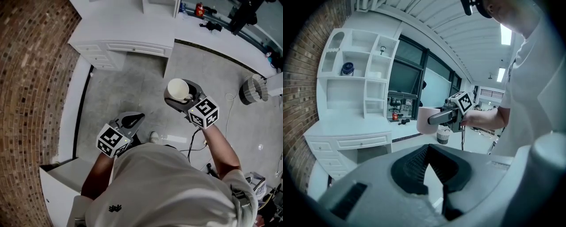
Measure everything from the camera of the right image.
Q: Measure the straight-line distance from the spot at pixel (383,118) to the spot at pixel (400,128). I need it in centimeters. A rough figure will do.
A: about 69cm
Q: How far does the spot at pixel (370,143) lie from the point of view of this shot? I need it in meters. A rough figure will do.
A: about 0.51m
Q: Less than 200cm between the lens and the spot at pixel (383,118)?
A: yes
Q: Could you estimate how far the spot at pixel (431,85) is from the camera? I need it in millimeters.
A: about 2134mm
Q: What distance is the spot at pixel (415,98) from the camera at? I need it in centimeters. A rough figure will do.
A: about 185cm
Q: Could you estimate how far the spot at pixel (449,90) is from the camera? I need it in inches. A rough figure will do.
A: about 113in
